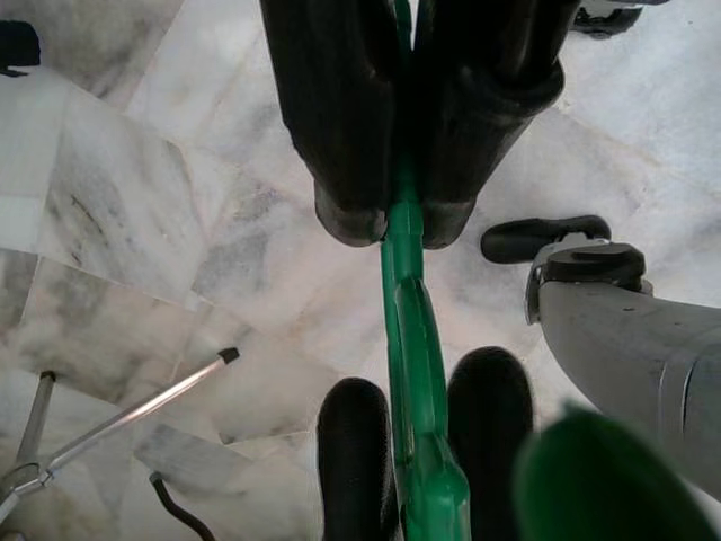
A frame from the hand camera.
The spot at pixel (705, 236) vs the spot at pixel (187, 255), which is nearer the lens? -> The closer one is the spot at pixel (705, 236).
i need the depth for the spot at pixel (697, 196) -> 65.4 cm or so.
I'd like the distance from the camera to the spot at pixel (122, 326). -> Roughly 90.2 cm.
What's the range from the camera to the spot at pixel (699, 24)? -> 58.4 cm, roughly.
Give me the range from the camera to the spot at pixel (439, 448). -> Its depth is about 6.9 cm.
